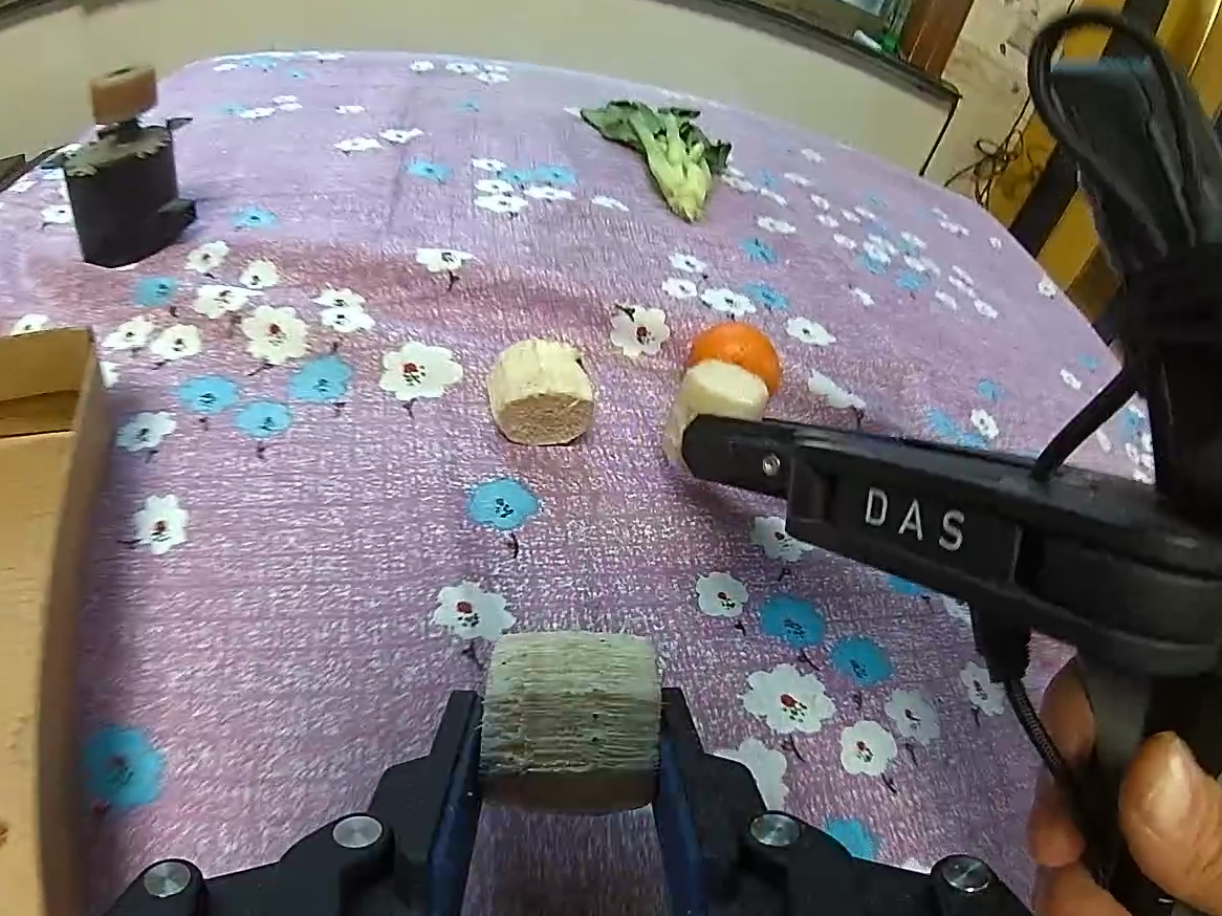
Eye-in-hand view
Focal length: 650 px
Would nudging the cork-like knob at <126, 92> leftward in the camera's view give it more room from the orange at <738, 344>?
yes
To keep a tool well away from the cork-like knob, on which side of the orange at <738, 344> should it wait, left or right in the image?
right
Towing the cork-like knob and the pale cylindrical chunk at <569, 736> away from the lens together, is the cork-like knob the trailing one?
no
